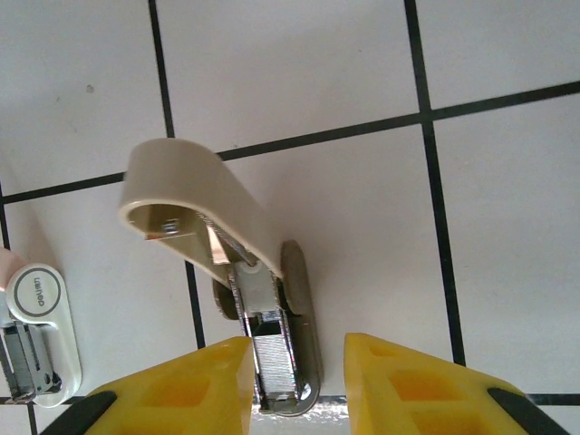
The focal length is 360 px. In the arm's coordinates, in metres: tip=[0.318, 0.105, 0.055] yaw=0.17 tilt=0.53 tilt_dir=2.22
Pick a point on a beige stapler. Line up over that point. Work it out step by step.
Beige stapler: at (200, 204)
Where the gripper would land: (327, 312)
Gap right in the picture ≈ -0.015 m
Gap up in the picture ≈ 0.038 m
Picture right, in the arm's axes = (cos(yaw), sin(yaw)) = (cos(0.17), sin(0.17)) = (0.986, 0.169)
Picture up, in the arm's axes = (-sin(yaw), cos(yaw)) = (-0.169, 0.986)
Move = gap right · picture right + gap up · picture up = -0.015 · (0.986, 0.169) + 0.038 · (-0.169, 0.986) = (-0.021, 0.035) m
Goal = tip + move = (0.318, 0.105) + (-0.021, 0.035) = (0.297, 0.140) m
Distance to move = √((-0.021)² + 0.035²) = 0.041 m
Lined up already (within 0.02 m)? 0.041 ≥ 0.02, so no
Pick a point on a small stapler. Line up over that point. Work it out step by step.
Small stapler: at (37, 327)
Where the gripper would land: (327, 312)
Gap right in the picture ≈ -0.129 m
Gap up in the picture ≈ -0.010 m
Picture right, in the arm's axes = (cos(yaw), sin(yaw)) = (cos(0.17), sin(0.17)) = (0.986, 0.169)
Picture up, in the arm's axes = (-sin(yaw), cos(yaw)) = (-0.169, 0.986)
Move = gap right · picture right + gap up · picture up = -0.129 · (0.986, 0.169) + (-0.010) · (-0.169, 0.986) = (-0.126, -0.032) m
Goal = tip + move = (0.318, 0.105) + (-0.126, -0.032) = (0.192, 0.073) m
Distance to move = √((-0.126)² + (-0.032)²) = 0.130 m
Lined up already (within 0.02 m)? 0.130 ≥ 0.02, so no
